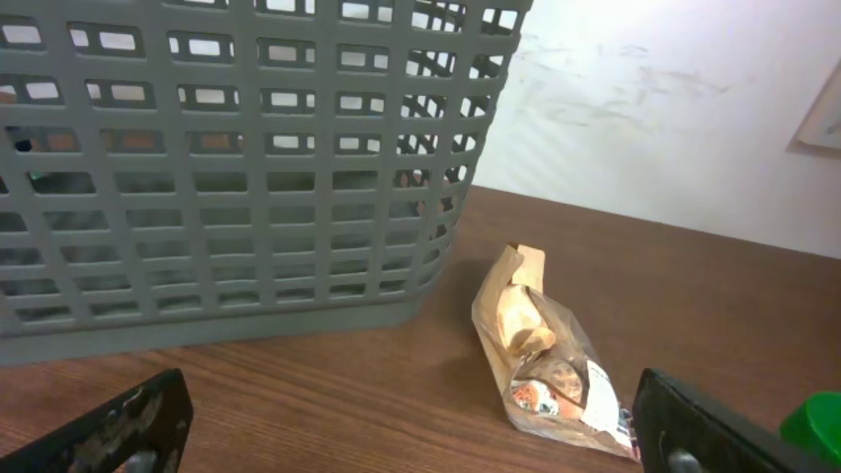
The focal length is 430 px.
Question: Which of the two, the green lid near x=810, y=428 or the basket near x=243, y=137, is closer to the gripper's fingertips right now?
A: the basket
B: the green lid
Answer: A

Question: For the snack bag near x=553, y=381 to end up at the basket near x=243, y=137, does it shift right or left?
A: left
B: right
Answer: A

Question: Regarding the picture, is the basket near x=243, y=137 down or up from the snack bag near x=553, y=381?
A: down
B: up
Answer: B

